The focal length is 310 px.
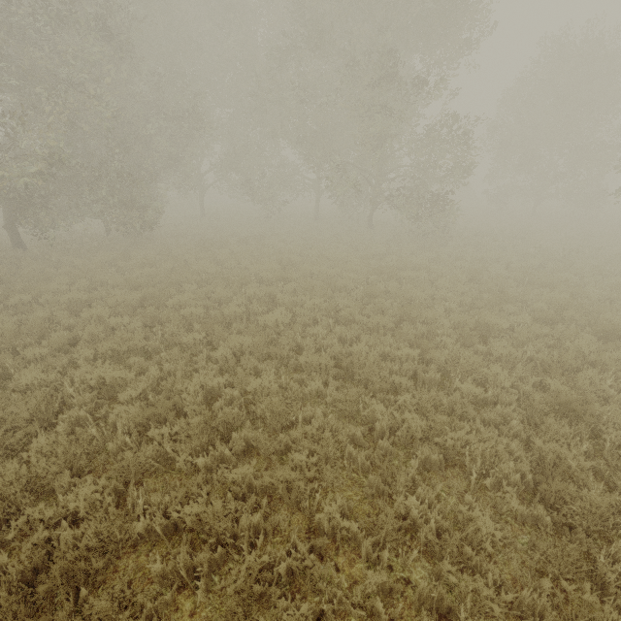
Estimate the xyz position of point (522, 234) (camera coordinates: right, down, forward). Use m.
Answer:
(12.32, -4.43, 18.05)

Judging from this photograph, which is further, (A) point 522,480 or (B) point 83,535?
(A) point 522,480

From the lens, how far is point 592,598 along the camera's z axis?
2840 millimetres

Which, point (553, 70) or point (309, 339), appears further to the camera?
point (553, 70)

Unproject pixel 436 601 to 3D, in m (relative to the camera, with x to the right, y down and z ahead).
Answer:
(1.25, 2.89, 3.09)

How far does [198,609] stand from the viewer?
3.17 m

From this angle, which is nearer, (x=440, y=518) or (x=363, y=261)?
(x=440, y=518)

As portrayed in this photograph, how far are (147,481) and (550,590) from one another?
495cm

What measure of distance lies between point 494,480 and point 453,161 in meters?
16.2

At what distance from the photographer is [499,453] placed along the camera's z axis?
433cm

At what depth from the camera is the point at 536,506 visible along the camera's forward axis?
3.93 m

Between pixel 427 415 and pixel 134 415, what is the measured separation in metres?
5.01

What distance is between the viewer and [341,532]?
12.5 ft

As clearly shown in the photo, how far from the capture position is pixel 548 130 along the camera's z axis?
68.2 ft

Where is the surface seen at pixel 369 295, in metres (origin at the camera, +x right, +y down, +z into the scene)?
(1.87, -0.48, 9.91)

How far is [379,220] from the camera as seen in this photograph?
2333cm

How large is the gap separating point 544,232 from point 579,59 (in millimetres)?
12009

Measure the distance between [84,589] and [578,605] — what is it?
4.73 metres

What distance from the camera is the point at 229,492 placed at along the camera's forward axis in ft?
14.2

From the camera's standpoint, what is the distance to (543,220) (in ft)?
78.3

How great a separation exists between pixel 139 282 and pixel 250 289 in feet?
14.1

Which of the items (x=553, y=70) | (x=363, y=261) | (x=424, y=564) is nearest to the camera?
(x=424, y=564)

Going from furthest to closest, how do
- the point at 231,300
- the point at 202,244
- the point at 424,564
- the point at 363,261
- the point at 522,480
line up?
the point at 202,244 > the point at 363,261 > the point at 231,300 > the point at 522,480 > the point at 424,564
